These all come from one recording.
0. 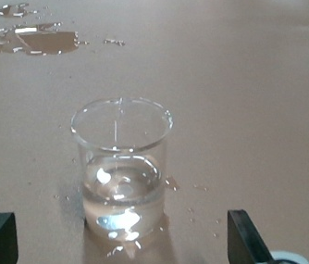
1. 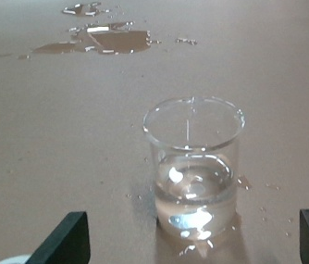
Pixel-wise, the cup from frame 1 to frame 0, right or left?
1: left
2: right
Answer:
1
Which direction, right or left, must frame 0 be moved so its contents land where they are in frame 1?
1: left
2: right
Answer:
2
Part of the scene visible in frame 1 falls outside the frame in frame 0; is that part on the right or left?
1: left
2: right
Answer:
1
